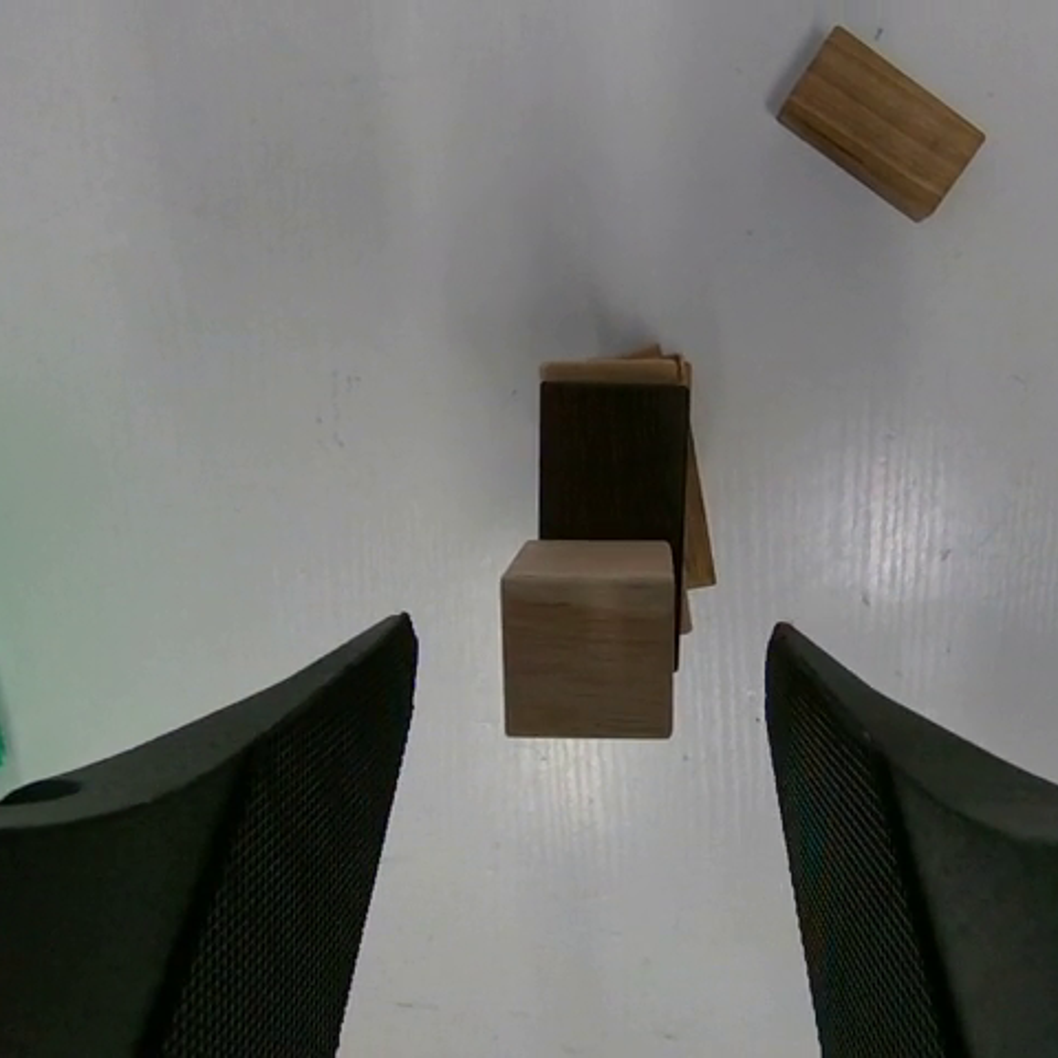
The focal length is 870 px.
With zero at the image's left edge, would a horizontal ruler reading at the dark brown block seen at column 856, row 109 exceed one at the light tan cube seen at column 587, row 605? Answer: yes
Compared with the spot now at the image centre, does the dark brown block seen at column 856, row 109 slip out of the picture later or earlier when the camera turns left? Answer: earlier
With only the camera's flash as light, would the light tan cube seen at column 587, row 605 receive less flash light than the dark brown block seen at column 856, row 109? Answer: no
